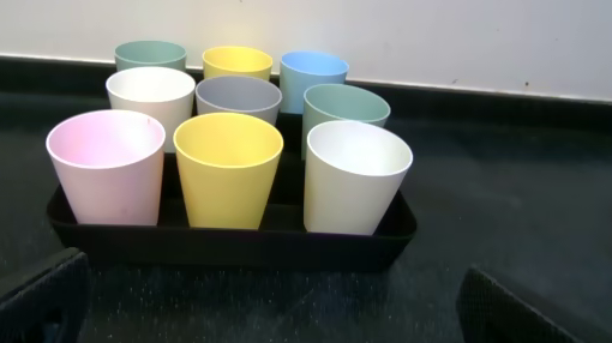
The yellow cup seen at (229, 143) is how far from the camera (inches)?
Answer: about 11.9 inches
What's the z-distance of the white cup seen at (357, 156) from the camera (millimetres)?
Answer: about 310 millimetres
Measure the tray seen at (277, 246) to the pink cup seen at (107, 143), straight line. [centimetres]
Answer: about 14.1 centimetres
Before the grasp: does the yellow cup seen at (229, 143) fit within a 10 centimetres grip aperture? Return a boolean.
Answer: true
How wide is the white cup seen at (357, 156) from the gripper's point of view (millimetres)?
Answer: about 62 millimetres
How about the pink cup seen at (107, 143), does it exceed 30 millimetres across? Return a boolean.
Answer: true
